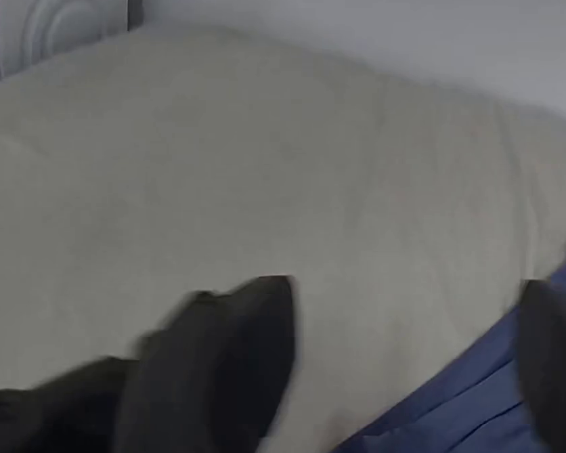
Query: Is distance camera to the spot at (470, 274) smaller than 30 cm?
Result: No.
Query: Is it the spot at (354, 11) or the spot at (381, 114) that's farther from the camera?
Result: Probably the spot at (354, 11).
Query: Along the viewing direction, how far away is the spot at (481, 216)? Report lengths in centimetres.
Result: Its depth is about 50.5 cm.
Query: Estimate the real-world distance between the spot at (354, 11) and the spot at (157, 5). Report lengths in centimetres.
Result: 76.5 cm or so.
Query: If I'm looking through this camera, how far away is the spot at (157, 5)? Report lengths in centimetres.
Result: It's 125.9 cm away.
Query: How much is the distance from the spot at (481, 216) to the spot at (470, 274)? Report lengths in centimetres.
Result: roughly 12.8 cm
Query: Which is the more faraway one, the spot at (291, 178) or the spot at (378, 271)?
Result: The farther one is the spot at (291, 178).
